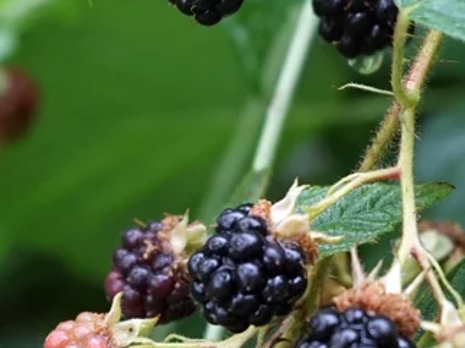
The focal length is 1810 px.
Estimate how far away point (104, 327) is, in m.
0.298
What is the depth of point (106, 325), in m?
0.298
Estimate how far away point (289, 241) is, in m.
0.281
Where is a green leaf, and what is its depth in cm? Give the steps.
Location: (366, 212)
Opposite edges: (312, 224), (451, 189)
Size in pixels = √((451 − 312)² + (224 − 189)²) = 143 px
True size ≈ 2.4 cm
Depth = focal length × true size ÷ size in pixels = 1810 × 2.4 ÷ 143 = 30.4 cm
